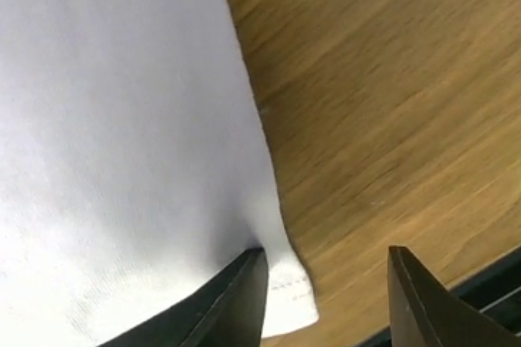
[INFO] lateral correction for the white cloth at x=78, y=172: Left
